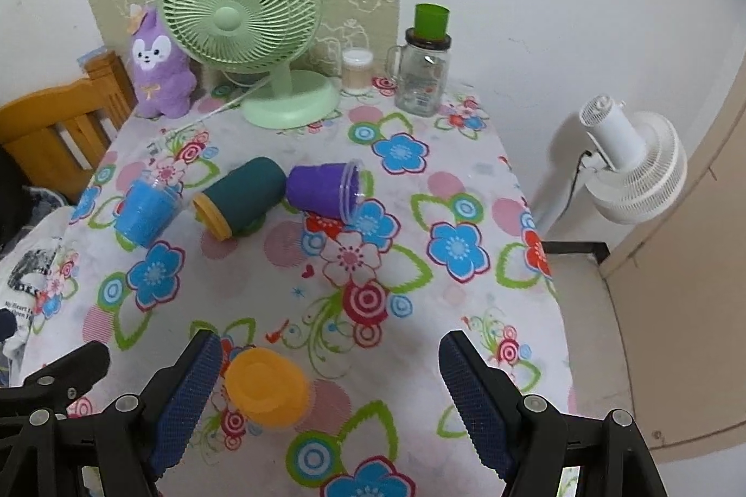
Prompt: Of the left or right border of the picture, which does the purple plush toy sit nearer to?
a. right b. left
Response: b

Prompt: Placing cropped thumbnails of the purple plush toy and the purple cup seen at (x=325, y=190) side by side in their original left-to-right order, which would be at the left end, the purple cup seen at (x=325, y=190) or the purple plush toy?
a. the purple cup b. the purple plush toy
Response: b

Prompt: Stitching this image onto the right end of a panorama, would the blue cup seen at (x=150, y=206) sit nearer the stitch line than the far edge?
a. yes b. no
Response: a

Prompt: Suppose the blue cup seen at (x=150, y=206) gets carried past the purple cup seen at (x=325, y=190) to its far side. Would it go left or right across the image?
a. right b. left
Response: a

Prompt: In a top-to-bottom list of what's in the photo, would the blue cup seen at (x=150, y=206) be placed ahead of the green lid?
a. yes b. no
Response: b

